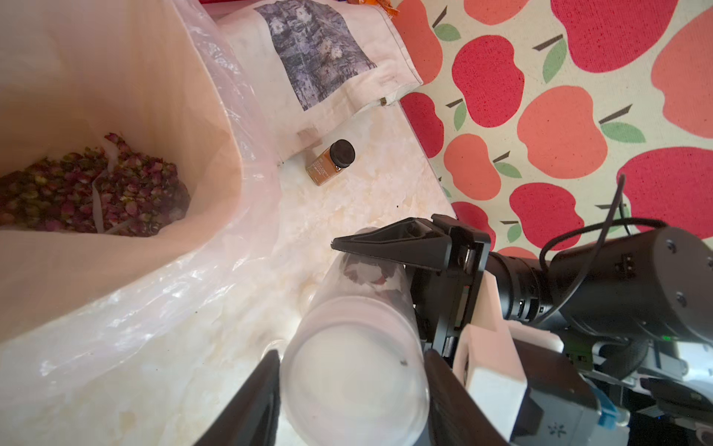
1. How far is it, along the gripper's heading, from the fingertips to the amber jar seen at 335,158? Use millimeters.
346mm
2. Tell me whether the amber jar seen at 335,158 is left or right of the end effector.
left
